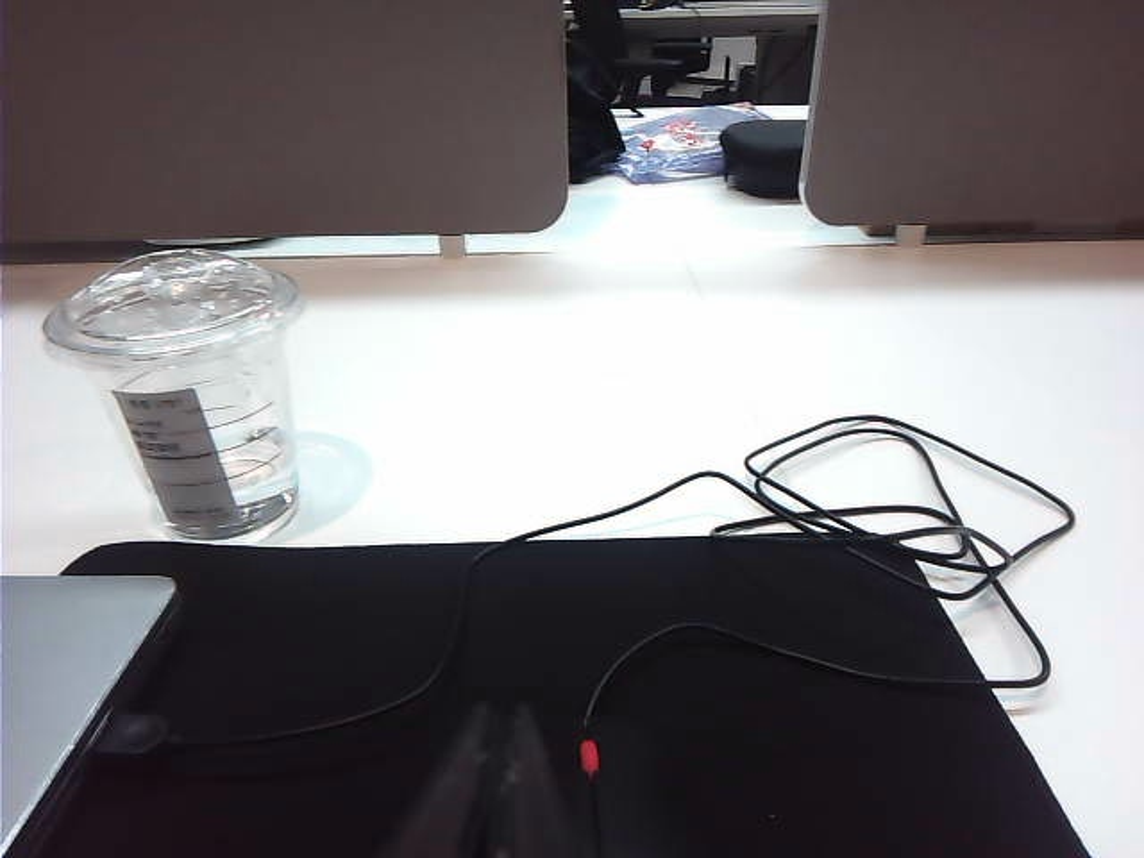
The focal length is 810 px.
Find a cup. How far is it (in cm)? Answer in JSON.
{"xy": [176, 331], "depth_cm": 31.0}
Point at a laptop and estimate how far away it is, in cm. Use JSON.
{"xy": [81, 635], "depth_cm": 28.2}
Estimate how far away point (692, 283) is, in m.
0.641
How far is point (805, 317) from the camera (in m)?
0.577
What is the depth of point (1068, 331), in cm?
54.8
